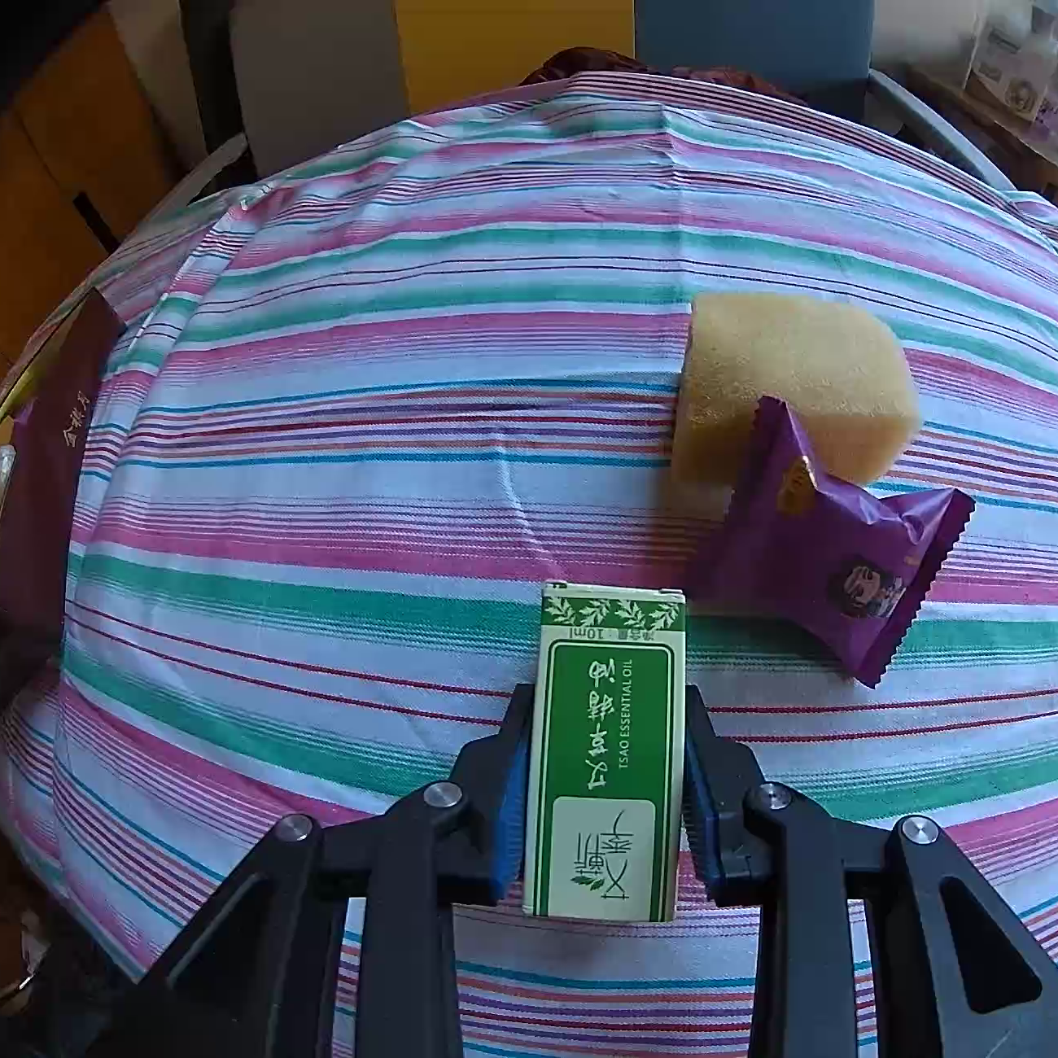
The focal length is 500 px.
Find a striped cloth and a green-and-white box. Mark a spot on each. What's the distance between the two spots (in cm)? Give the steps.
Striped cloth: at (386, 398), depth ≈ 16.2 cm
Green-and-white box: at (608, 696), depth ≈ 9.7 cm
Gap across the image ≈ 11.8 cm
Depth gap = 16.2 − 9.7 = 6.5 cm
Total distance = √(gap across the image² + depth gap²) = √(11.8² + 6.5²) = 13.5 cm
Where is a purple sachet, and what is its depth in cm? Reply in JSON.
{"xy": [830, 556], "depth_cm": 10.8}
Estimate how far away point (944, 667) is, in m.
0.12
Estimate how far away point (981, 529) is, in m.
0.14
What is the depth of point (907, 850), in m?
0.06
